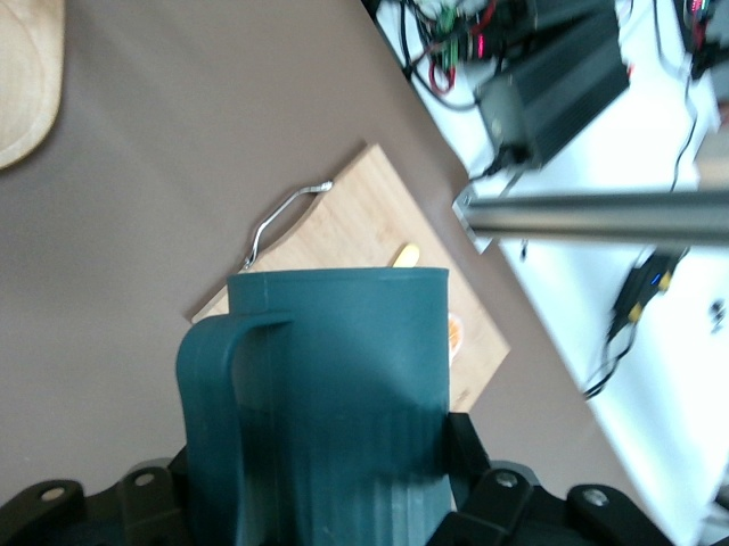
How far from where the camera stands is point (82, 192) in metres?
0.314

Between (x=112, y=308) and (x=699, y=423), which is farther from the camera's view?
(x=699, y=423)

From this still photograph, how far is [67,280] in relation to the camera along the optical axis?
1.033 ft

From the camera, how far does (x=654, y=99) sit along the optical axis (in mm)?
790

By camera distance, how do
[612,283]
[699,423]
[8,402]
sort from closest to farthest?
[8,402] < [612,283] < [699,423]

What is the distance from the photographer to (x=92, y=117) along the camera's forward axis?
0.313m

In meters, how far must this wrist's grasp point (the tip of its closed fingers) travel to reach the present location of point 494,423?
0.507

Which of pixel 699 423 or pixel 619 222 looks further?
pixel 699 423

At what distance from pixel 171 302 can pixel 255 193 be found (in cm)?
11.5

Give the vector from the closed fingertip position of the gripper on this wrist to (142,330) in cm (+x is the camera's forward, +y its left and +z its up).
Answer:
(18.2, 16.7, 2.1)

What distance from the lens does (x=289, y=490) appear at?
0.117 meters

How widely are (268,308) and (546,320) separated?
2.044 ft

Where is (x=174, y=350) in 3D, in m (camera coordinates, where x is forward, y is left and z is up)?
(0.362, 0.159, -0.060)

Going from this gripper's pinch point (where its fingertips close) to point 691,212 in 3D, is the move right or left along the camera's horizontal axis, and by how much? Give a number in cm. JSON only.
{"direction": "right", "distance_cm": 25.6}

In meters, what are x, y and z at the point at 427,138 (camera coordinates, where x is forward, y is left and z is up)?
(0.488, -0.066, 0.155)

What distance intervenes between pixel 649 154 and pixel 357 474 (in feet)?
2.954

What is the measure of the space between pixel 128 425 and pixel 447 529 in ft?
1.116

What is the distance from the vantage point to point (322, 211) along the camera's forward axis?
0.406 m

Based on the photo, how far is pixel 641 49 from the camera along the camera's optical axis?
0.747m

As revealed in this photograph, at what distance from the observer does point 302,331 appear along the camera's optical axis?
0.115 metres

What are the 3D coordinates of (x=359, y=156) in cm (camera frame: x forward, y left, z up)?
(43.0, 0.9, 11.8)

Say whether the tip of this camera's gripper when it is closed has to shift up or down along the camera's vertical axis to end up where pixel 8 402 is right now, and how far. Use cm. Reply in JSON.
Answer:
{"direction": "down", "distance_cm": 2.4}

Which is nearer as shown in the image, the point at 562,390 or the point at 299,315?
the point at 299,315

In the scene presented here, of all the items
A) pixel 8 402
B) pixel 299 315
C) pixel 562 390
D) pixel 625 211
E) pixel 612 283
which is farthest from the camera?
pixel 612 283

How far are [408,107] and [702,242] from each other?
29.5 cm

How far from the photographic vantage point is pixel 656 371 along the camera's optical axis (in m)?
0.911

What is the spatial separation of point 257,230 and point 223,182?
1.93 inches
